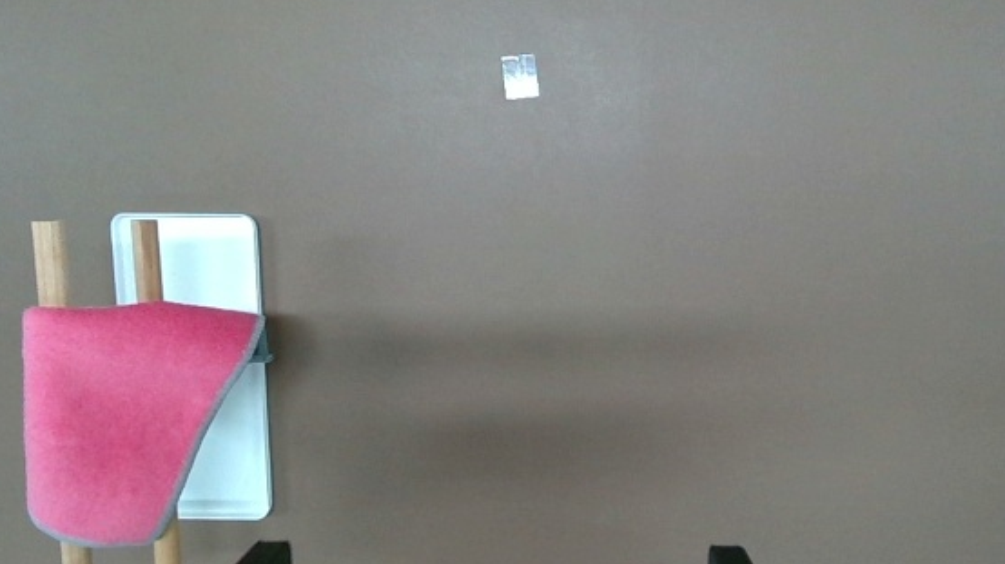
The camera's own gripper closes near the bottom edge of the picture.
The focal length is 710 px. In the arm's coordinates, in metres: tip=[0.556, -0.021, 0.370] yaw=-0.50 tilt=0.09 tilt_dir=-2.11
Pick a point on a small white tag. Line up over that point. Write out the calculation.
Small white tag: at (521, 75)
Going straight down, the gripper lands at: (536, 287)
Gap right in the image ≈ -0.007 m
Gap up in the image ≈ 0.159 m
Image right, in the arm's axes = (cos(yaw), sin(yaw)) = (cos(-0.50), sin(-0.50)) = (0.878, -0.479)
Image up, in the arm's axes = (-sin(yaw), cos(yaw)) = (0.479, 0.878)
Move = gap right × image right + gap up × image up = -0.007 × (0.878, -0.479) + 0.159 × (0.479, 0.878) = (0.070, 0.143) m
Goal = tip + move = (0.556, -0.021) + (0.070, 0.143) = (0.626, 0.122) m
Length of the move = √(0.070² + 0.143²) = 0.159 m
Lined up before moving (within 0.02 m)? 0.159 ≥ 0.02, so no
